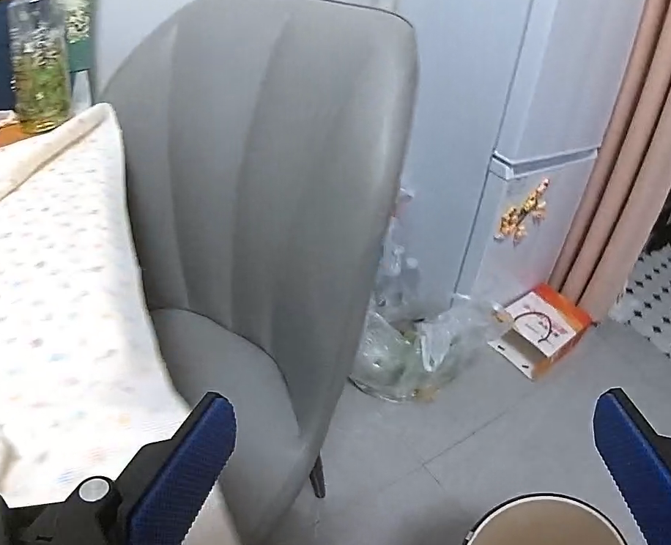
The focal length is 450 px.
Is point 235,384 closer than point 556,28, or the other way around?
point 235,384

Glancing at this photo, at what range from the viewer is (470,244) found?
1040 millimetres

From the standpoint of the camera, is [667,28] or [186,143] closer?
[186,143]

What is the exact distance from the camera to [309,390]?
514mm

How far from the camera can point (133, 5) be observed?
2.605 feet

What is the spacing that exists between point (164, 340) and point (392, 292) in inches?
26.03

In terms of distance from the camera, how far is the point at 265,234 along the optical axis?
0.55 metres

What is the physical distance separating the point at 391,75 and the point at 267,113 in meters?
0.18

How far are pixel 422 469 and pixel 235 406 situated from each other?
0.57m

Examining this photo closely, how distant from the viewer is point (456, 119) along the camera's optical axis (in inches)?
37.48

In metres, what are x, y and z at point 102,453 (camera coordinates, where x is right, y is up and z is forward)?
(-0.118, -0.087, 0.188)

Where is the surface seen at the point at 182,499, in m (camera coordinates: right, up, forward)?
(-0.034, -0.047, 0.082)

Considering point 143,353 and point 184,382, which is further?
point 184,382

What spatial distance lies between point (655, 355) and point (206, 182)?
1463 mm

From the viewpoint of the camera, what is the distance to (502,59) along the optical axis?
0.79 metres

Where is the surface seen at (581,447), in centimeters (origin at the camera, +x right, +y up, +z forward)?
(62.1, -46.1, 97.5)

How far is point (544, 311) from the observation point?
1223mm

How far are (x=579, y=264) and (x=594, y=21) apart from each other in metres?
0.76

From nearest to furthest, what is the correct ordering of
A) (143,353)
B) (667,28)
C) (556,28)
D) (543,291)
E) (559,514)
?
(143,353) < (559,514) < (556,28) < (667,28) < (543,291)

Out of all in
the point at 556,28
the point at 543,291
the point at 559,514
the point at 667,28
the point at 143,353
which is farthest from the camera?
the point at 543,291

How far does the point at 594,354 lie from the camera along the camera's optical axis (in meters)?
1.24

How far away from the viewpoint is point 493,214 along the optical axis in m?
0.95

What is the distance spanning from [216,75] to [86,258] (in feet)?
1.11
